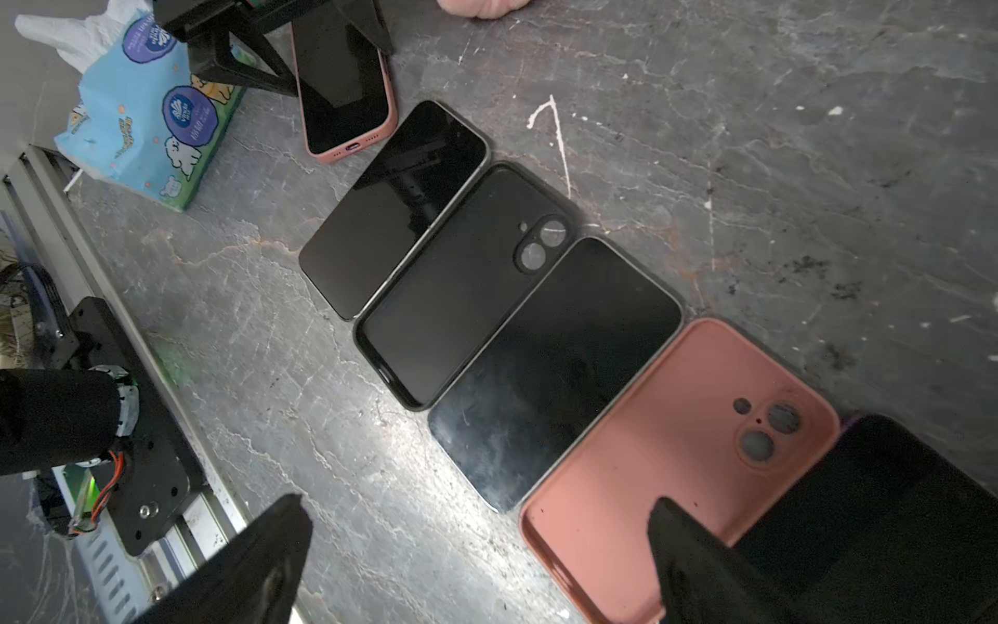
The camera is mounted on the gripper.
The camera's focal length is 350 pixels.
| remaining TCP advance to the empty pink case at (x=648, y=460) | 3 inches |
| the empty pink case at (x=648, y=460) side relative to gripper (left/right) | Right |
